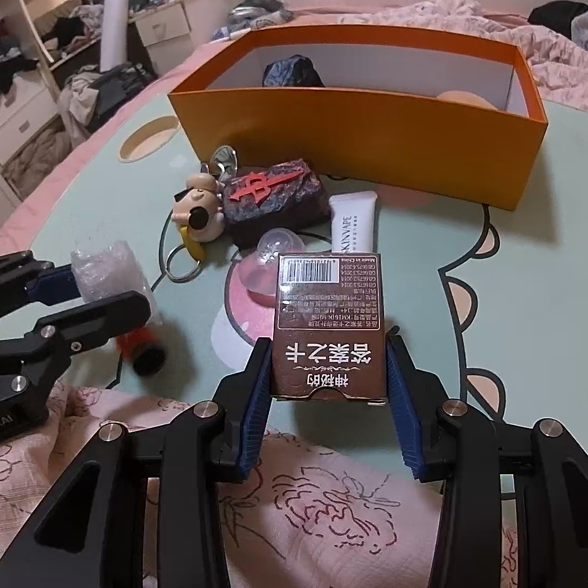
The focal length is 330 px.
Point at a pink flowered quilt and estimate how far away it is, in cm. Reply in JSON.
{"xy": [275, 513], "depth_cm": 7.9}
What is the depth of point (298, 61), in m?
0.21
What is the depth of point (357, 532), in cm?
7.8
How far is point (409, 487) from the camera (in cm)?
10.8
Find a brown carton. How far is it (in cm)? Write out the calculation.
Position in the image: (331, 320)
Opposite edges: (273, 327), (384, 327)
Span in pixels = 384 - 273 = 111 px
Physical span: about 3.9 cm
Depth = focal length * physical span / span in pixels = 330 * 3.9 / 111 = 11.6 cm
